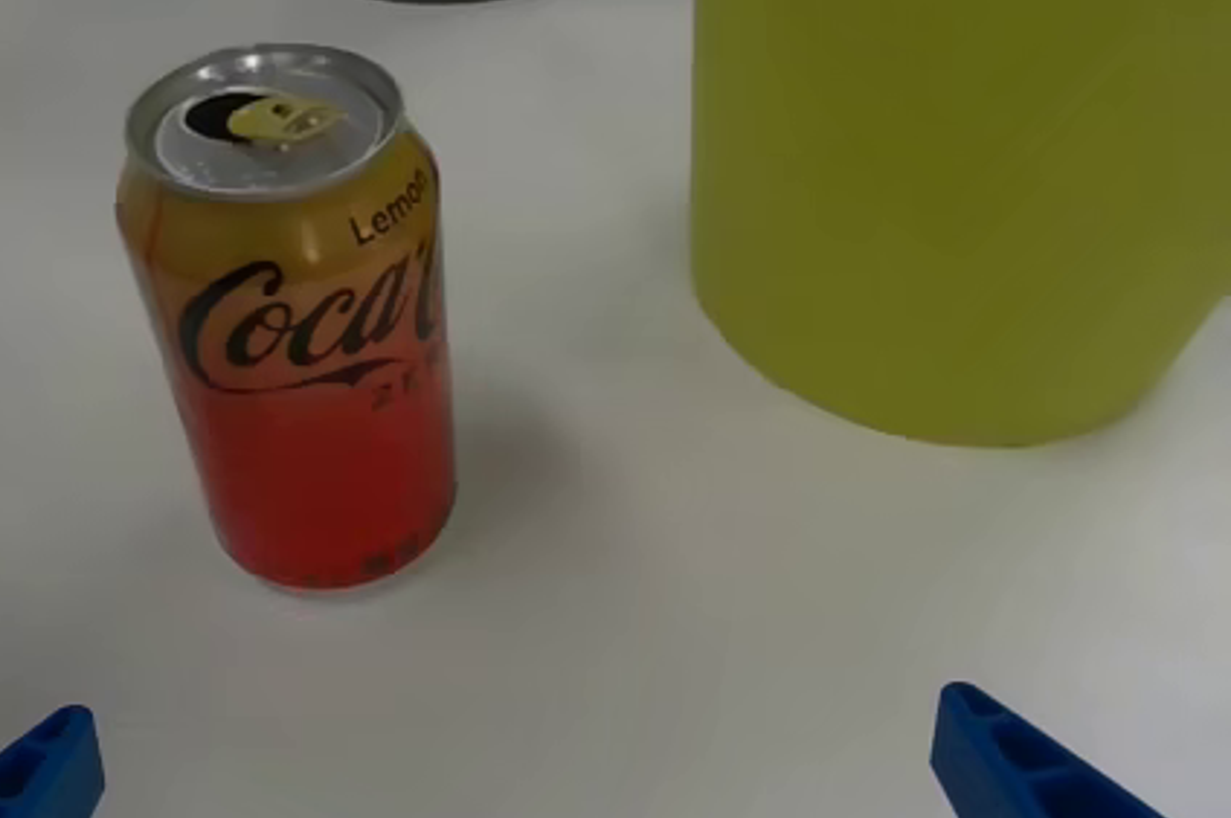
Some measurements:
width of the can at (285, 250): 6cm
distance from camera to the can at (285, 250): 21cm
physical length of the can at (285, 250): 13cm
